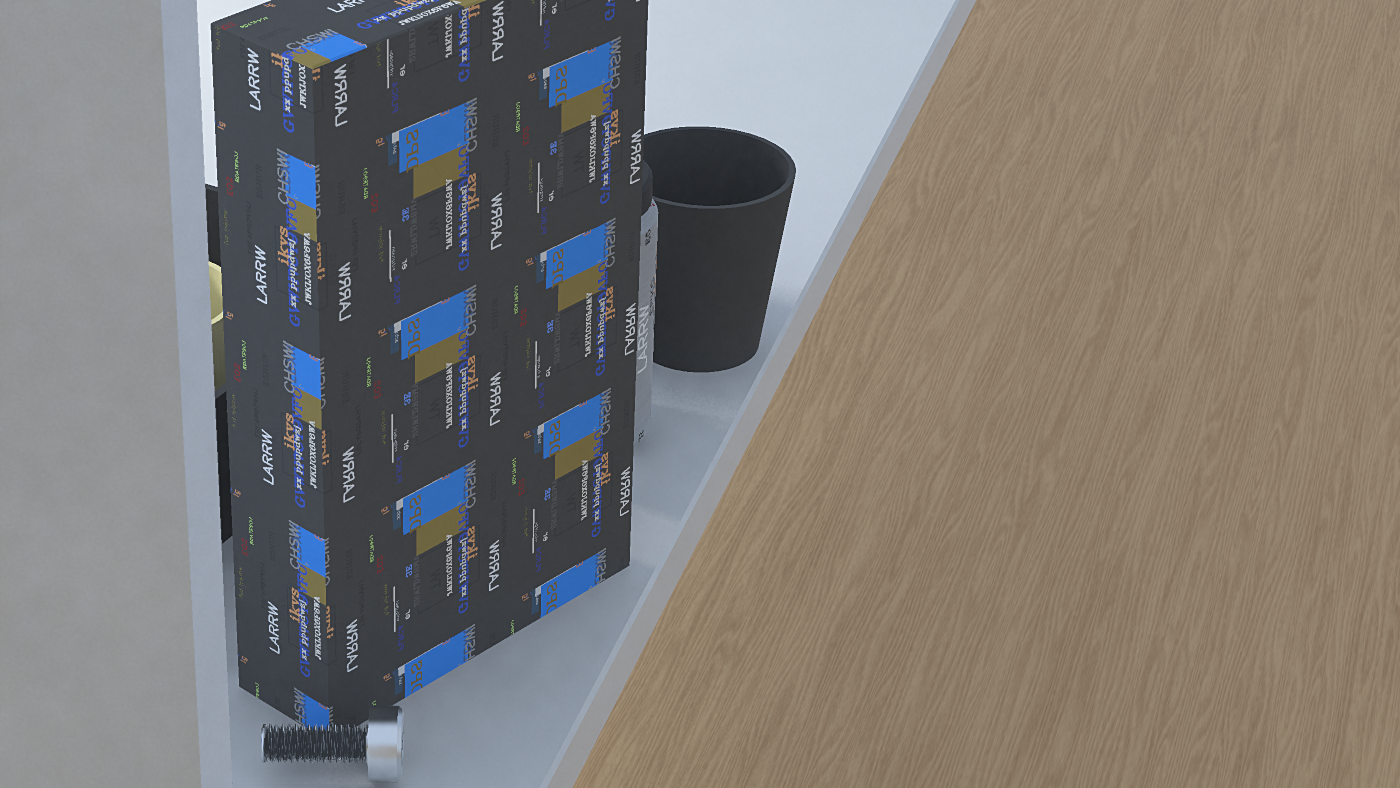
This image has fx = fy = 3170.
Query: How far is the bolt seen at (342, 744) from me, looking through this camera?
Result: 1.3 m
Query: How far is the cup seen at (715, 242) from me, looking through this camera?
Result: 1.5 m
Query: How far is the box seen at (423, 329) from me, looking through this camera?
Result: 1.2 m
